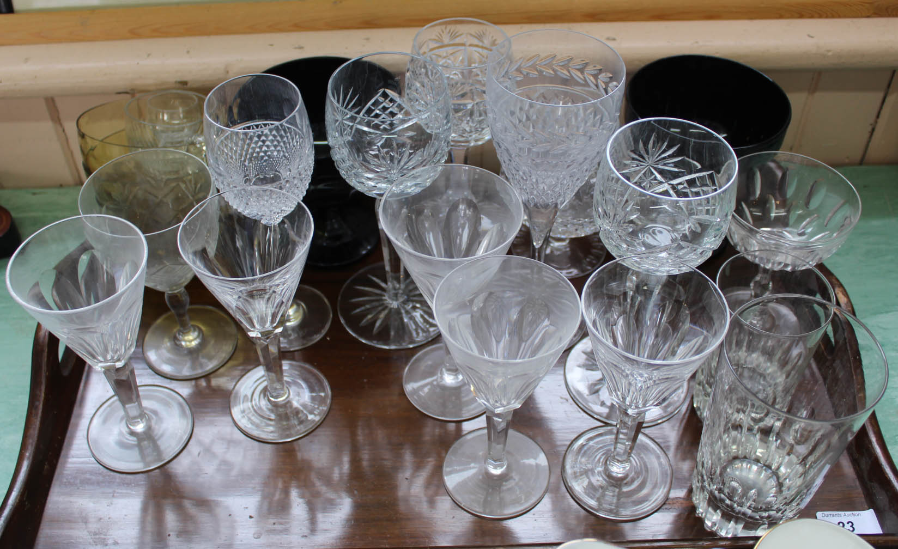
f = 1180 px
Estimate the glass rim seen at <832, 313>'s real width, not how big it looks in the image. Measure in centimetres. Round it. 8 centimetres.
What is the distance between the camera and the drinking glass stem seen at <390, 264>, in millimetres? 717 millimetres.
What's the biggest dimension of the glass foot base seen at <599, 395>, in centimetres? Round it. 7 centimetres.
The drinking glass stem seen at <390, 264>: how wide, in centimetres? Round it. 1 centimetre.
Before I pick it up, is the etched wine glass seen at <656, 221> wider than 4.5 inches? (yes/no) No.
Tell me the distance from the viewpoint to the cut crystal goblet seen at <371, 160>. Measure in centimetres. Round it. 65 centimetres.
